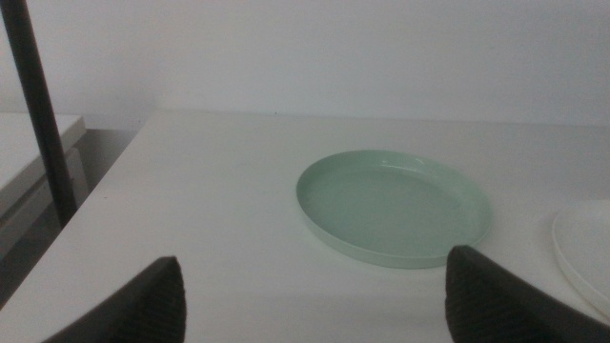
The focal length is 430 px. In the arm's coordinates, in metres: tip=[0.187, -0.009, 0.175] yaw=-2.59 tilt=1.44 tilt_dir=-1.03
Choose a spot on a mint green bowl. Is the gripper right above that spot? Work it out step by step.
Mint green bowl: pixel (395, 205)
Spot straight below the gripper: below the picture
Offset right in the picture: about 0.096 m
Offset up in the picture: about 0.272 m
Picture right, in the arm's axes = (cos(yaw), sin(yaw)) = (cos(-2.59), sin(-2.59)) = (-0.852, -0.524)
Picture up, in the arm's axes = (-sin(yaw), cos(yaw)) = (0.524, -0.852)
Move = offset right * picture right + offset up * picture up = 0.096 * (-0.852, -0.524) + 0.272 * (0.524, -0.852) = (0.061, -0.282) m
Goal = tip + move = (0.187, -0.009) + (0.061, -0.282) = (0.248, -0.291) m
Distance to move = sqrt(0.061^2 + (-0.282)^2) = 0.289 m
Lined up (within 0.02 m)? 0.289 >= 0.02, so no
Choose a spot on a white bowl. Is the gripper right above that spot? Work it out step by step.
White bowl: pixel (583, 252)
Spot straight below the gripper: below the picture
Offset right in the picture: about 0.249 m
Offset up in the picture: about 0.207 m
Picture right, in the arm's axes = (cos(yaw), sin(yaw)) = (cos(-2.59), sin(-2.59)) = (-0.852, -0.524)
Picture up, in the arm's axes = (-sin(yaw), cos(yaw)) = (0.524, -0.852)
Move = offset right * picture right + offset up * picture up = 0.249 * (-0.852, -0.524) + 0.207 * (0.524, -0.852) = (-0.104, -0.307) m
Goal = tip + move = (0.187, -0.009) + (-0.104, -0.307) = (0.083, -0.316) m
Distance to move = sqrt((-0.104)^2 + (-0.307)^2) = 0.324 m
Lined up (within 0.02 m)? 0.324 >= 0.02, so no
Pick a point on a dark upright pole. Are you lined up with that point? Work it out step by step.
Dark upright pole: pixel (43, 113)
Spot straight below the gripper: below the picture
Offset right in the picture: about -0.226 m
Offset up in the picture: about 0.265 m
Picture right, in the arm's axes = (cos(yaw), sin(yaw)) = (cos(-2.59), sin(-2.59)) = (-0.852, -0.524)
Picture up, in the arm's axes = (-sin(yaw), cos(yaw)) = (0.524, -0.852)
Move = offset right * picture right + offset up * picture up = -0.226 * (-0.852, -0.524) + 0.265 * (0.524, -0.852) = (0.331, -0.107) m
Goal = tip + move = (0.187, -0.009) + (0.331, -0.107) = (0.518, -0.116) m
Distance to move = sqrt(0.331^2 + (-0.107)^2) = 0.348 m
Lined up (within 0.02 m)? 0.348 >= 0.02, so no
